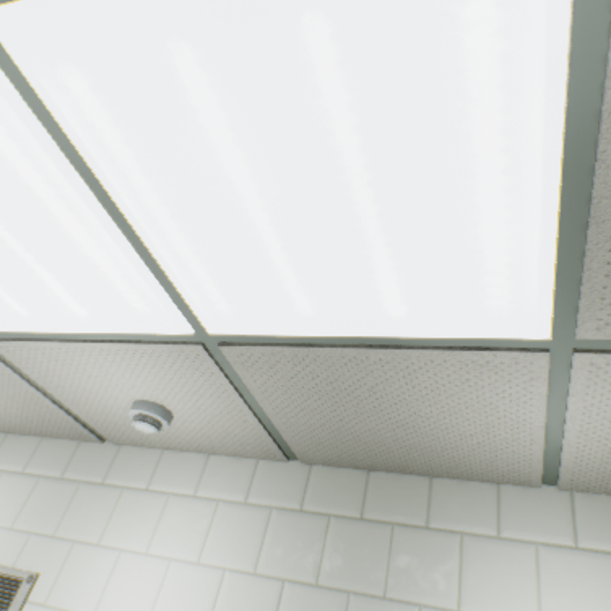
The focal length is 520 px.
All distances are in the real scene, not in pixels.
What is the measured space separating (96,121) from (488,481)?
5.81 feet

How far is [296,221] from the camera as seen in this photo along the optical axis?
1.13 m

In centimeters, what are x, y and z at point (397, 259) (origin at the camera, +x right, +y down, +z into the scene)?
(21, -11, 114)

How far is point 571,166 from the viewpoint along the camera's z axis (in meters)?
0.88

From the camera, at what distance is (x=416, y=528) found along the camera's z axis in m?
1.95

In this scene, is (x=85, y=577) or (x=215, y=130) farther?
(x=85, y=577)

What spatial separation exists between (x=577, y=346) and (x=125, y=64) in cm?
117

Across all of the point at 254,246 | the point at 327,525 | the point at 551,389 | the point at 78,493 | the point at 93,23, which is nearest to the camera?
the point at 93,23

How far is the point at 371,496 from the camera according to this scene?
2.07 metres

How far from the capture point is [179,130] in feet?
3.30

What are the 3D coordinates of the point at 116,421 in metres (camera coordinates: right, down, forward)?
(-0.83, 0.51, 2.37)

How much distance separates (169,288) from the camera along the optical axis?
1468mm

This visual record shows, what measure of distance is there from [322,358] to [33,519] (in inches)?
71.3

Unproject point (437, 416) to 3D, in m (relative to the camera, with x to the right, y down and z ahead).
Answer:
(0.43, 0.35, 1.66)

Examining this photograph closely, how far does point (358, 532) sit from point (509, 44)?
1777 millimetres

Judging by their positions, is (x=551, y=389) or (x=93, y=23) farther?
(x=551, y=389)

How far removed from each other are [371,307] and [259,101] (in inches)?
23.2

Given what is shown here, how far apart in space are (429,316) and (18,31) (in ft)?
3.35

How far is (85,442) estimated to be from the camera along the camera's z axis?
2.69m

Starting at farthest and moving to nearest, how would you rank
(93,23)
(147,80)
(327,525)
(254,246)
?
1. (327,525)
2. (254,246)
3. (147,80)
4. (93,23)

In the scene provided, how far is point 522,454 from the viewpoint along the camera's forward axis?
1.73m

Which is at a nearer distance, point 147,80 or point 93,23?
point 93,23

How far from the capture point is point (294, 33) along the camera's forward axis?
80 centimetres
